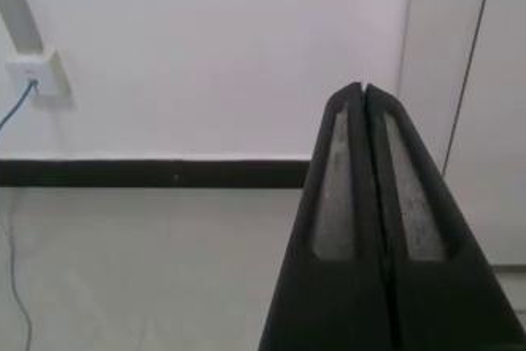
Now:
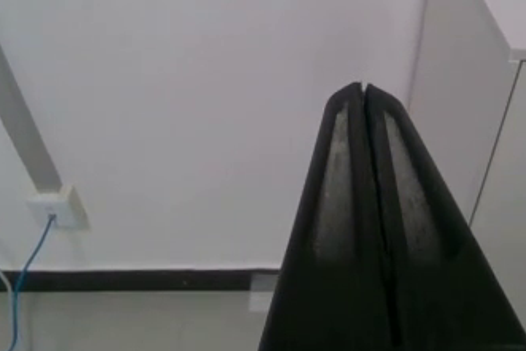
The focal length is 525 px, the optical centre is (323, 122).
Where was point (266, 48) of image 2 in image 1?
out of view
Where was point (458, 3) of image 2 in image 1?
out of view
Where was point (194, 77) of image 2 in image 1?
out of view
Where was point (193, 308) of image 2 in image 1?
[183, 205]
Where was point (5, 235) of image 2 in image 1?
out of view
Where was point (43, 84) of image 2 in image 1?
out of view
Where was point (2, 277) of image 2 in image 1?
out of view
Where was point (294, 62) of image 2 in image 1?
out of view
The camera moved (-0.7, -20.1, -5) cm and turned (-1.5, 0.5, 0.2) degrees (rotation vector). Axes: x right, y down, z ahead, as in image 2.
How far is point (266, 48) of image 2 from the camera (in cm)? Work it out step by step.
Match in image 1: out of view, so can't triangulate
Depth by eye ≈ 59.7 cm
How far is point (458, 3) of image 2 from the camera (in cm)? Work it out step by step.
Match in image 1: out of view, so can't triangulate
Depth by eye ≈ 43.9 cm
